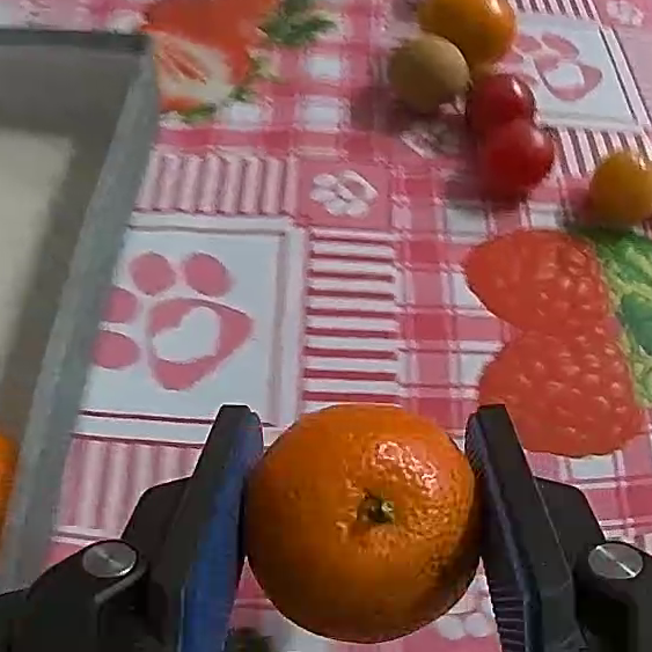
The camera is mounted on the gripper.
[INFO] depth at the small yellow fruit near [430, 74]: 9.3 in
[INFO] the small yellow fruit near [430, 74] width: 1.1 in
